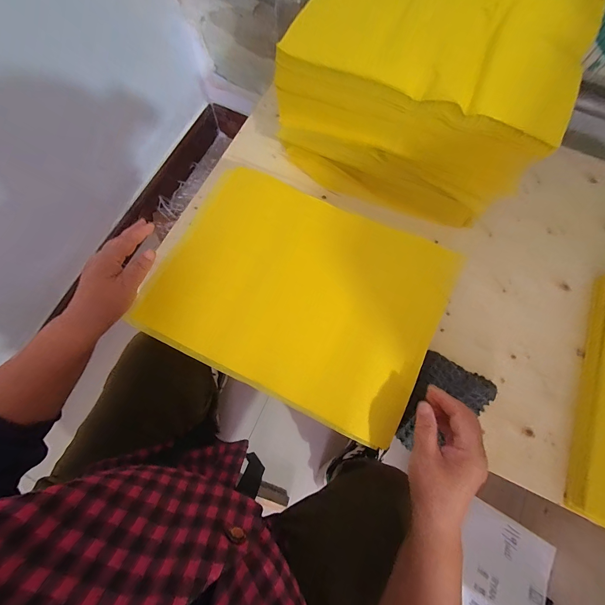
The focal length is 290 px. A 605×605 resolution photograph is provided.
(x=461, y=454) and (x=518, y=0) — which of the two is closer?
(x=461, y=454)

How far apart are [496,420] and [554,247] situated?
1.100ft

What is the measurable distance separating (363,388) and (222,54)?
1.012 meters

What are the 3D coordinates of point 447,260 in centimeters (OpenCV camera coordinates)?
(20.2, -5.7, 40.6)

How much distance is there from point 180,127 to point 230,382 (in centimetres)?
82.1

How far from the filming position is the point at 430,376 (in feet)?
1.377

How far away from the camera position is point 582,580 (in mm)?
581

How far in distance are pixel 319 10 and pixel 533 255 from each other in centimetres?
50.7

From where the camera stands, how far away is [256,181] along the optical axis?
0.445 m

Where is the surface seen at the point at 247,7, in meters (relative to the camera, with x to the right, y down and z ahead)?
(-0.134, -0.714, 0.708)

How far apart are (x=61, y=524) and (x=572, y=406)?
2.020ft

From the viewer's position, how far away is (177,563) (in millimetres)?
197

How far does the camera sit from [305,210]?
44.5cm

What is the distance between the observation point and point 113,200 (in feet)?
2.870

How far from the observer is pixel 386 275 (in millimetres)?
404

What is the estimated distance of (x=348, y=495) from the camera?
413mm

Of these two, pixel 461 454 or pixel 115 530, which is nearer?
pixel 115 530

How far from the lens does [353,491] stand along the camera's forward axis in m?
0.413

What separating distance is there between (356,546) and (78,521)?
33.2 cm

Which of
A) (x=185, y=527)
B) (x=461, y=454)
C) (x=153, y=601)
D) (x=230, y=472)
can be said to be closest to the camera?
(x=153, y=601)

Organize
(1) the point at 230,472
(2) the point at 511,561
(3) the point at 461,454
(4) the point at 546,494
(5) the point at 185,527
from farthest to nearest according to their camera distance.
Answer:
(2) the point at 511,561, (4) the point at 546,494, (1) the point at 230,472, (3) the point at 461,454, (5) the point at 185,527

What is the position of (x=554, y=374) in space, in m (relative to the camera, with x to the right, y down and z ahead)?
(0.393, 0.113, 0.454)

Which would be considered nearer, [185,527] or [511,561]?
[185,527]
